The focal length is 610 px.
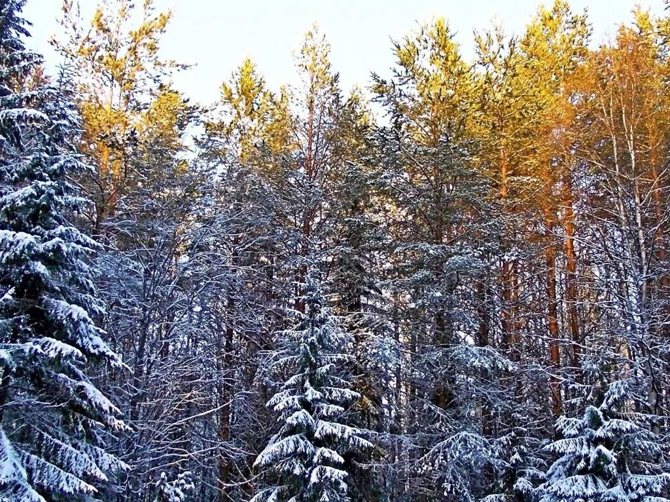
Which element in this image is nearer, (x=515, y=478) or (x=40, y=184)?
(x=40, y=184)

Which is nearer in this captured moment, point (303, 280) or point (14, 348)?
point (14, 348)

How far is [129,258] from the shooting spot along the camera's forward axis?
13703mm

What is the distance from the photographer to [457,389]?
13.4 metres

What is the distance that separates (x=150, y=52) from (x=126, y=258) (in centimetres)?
549

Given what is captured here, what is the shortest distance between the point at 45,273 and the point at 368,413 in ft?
26.4

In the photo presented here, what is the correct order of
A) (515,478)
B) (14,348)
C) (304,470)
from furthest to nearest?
1. (515,478)
2. (304,470)
3. (14,348)

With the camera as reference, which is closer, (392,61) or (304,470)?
(304,470)

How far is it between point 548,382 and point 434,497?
151 inches

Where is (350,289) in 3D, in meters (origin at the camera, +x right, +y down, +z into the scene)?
(0.43, 1.01, 16.02)

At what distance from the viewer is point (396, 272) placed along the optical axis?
14852mm

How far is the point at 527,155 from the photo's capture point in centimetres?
1524

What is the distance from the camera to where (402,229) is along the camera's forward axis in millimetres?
15557

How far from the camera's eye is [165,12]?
51.9ft

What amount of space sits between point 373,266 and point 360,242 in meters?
0.71

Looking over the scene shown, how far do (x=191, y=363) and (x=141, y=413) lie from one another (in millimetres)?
1699

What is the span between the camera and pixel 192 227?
15751 millimetres

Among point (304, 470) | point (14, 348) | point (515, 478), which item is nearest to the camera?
point (14, 348)

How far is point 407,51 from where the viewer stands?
606 inches

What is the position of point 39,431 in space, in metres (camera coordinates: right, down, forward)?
(-4.33, 2.67, 9.34)

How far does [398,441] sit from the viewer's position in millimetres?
13475

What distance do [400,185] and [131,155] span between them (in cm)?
617

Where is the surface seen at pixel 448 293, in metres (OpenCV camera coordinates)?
(2.65, 0.98, 13.99)
